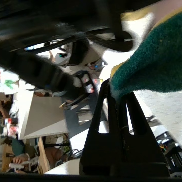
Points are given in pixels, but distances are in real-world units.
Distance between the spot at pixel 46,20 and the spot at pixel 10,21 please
39 mm
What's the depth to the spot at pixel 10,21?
173 mm
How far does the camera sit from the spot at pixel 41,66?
438 mm
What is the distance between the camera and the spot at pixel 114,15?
134 mm
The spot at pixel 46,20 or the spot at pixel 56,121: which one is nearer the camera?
the spot at pixel 46,20
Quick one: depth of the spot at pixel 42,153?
1810 mm
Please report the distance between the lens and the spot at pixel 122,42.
152 mm
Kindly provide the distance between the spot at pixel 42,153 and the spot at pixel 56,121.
369 mm
